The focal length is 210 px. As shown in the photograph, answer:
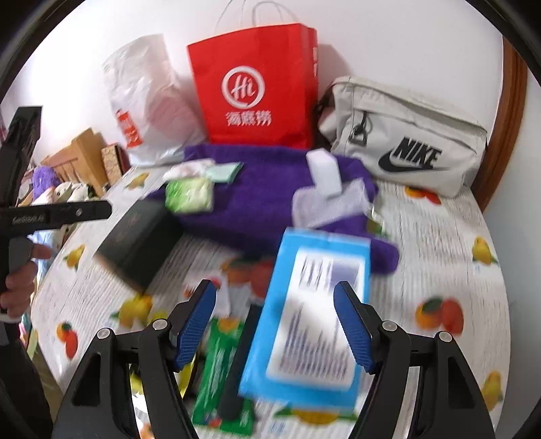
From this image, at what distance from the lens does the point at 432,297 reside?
19.7 centimetres

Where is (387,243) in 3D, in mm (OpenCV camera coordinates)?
(135, 17, 226)

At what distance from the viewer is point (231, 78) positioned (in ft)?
0.995

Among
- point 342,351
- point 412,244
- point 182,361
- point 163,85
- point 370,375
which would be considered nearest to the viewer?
point 182,361

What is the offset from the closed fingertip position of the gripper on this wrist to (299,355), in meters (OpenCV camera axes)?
(0.016, 0.056, 0.003)

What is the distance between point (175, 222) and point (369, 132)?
0.341 metres

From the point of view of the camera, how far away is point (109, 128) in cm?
60.0

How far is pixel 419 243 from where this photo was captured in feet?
0.829

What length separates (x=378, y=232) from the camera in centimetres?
25.5

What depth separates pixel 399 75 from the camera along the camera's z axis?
292 millimetres

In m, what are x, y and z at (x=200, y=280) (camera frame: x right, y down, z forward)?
(-0.093, 0.063, 0.243)

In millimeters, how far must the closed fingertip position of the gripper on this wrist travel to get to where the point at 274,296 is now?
41

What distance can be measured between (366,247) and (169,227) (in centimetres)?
24.6

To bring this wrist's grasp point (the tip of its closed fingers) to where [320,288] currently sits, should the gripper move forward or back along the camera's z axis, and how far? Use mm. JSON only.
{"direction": "forward", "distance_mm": 36}

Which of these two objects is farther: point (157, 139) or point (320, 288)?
point (157, 139)

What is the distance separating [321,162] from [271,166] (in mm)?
140

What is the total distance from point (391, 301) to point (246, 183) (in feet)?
0.960

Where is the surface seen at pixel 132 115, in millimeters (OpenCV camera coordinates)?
(-301, -240, 313)

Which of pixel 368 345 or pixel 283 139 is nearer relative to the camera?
pixel 368 345

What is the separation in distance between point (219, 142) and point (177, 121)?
11.3cm

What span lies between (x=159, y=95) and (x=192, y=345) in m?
0.458

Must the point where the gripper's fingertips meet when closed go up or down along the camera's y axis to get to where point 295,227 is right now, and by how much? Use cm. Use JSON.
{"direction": "up", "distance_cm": 4.0}

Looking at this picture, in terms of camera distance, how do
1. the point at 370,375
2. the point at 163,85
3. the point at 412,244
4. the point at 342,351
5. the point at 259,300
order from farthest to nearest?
the point at 163,85 > the point at 412,244 > the point at 259,300 > the point at 370,375 > the point at 342,351

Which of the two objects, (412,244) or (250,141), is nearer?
(412,244)

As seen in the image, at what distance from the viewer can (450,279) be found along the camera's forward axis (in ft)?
0.679

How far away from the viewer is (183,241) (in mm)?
288

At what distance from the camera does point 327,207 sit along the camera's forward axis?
0.907 ft
